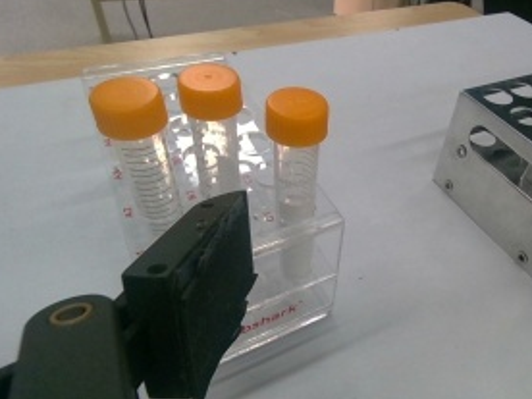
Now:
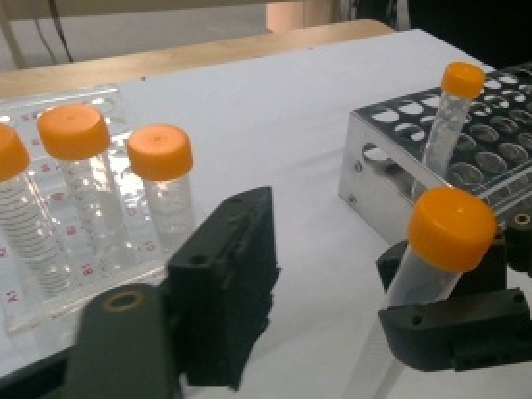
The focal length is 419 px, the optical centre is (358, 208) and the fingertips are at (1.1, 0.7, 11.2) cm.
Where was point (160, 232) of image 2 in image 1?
[280, 203]
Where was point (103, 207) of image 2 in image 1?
[220, 174]
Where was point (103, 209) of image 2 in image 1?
[219, 176]
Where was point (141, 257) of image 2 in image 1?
[259, 228]
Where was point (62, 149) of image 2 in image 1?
[200, 108]
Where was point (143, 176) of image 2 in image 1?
[278, 141]
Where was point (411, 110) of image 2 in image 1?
[525, 93]
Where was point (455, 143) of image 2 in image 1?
out of view
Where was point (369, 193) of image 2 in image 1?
[470, 180]
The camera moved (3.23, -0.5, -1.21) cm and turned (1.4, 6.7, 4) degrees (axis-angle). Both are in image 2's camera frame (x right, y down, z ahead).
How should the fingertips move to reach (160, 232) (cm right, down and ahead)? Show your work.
In image 1: (280, 203)
Lens distortion: small
With the camera's turn undone = (280, 203) rotated by (-1.4, -6.7, -4) degrees = (228, 221)
Disparity in x = 228 − 160 = 68 px
Pixels from centre = 228 − 358 = -130 px
Depth = (focal length × move right − pixels from centre × move ahead) / disparity = (419 × 3.23 − (-130) × (-1.21)) / 68 = (1353.37 − 157.3) / 68 = 1196.07 / 68 = 17.6 cm
Right of the camera = (x − centre x) × depth / focal length = (160 − 358) × 17.6 / 419 = -8.3 cm
Down from the camera = (y − centre y) × depth / focal length = (232 − 208) × 17.6 / 419 = 1.0 cm
From the fingertips = (right, down, depth) − fingertips = (-8.3, 1.0, 17.6) − (1.1, 0.7, 11.2) = (-9.4, 0.3, 6.4) cm
If I closed now, would that point be between the fingertips? no
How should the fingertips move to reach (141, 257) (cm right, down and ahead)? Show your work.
In image 1: (259, 228)
Lens distortion: small
With the camera's turn undone = (259, 228) rotated by (-1.4, -6.7, -4) degrees = (207, 248)
Disparity in x = 207 − 141 = 66 px
Pixels from centre = 207 − 358 = -151 px
Depth = (focal length × move right − pixels from centre × move ahead) / disparity = (419 × 3.23 − (-151) × (-1.21)) / 66 = (1353.37 − 182.71) / 66 = 1170.66 / 66 = 17.7 cm
Right of the camera = (x − centre x) × depth / focal length = (141 − 358) × 17.7 / 419 = -9.2 cm
Down from the camera = (y − centre y) × depth / focal length = (257 − 208) × 17.7 / 419 = 2.1 cm
From the fingertips = (right, down, depth) − fingertips = (-9.2, 2.1, 17.7) − (1.1, 0.7, 11.2) = (-10.3, 1.4, 6.5) cm
If I closed now, would that point be between the fingertips? no
